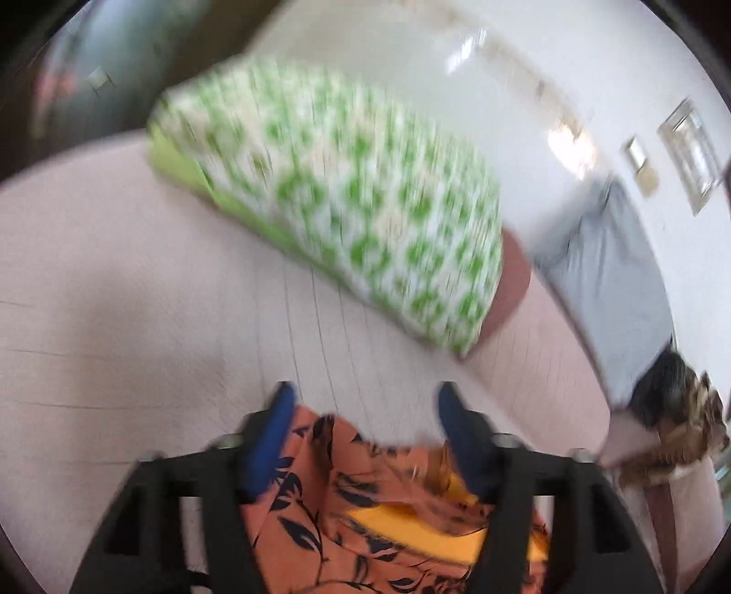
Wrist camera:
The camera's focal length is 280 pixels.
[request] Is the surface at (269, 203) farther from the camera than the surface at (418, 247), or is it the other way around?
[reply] surface at (418, 247)
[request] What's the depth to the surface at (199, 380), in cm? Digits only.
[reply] 18.4
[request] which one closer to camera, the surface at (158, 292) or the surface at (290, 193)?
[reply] surface at (158, 292)
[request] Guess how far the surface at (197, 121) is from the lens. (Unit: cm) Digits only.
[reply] 21.3
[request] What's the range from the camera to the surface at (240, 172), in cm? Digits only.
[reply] 24.9
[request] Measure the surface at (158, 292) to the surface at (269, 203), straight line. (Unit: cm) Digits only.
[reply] 14.8
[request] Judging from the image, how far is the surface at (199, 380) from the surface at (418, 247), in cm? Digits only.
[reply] 27.6
